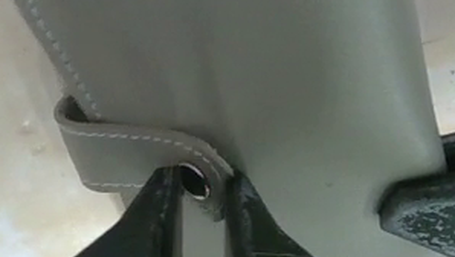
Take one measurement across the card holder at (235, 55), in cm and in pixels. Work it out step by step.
Actual size ≈ 7.4 cm
Opposite edges: (62, 136), (426, 81)
Apparent size = sqrt((426 - 62)^2 + (136 - 81)^2) = 368 px
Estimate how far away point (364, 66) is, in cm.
11.9
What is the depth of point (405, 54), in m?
0.12
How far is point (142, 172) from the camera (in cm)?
14.0
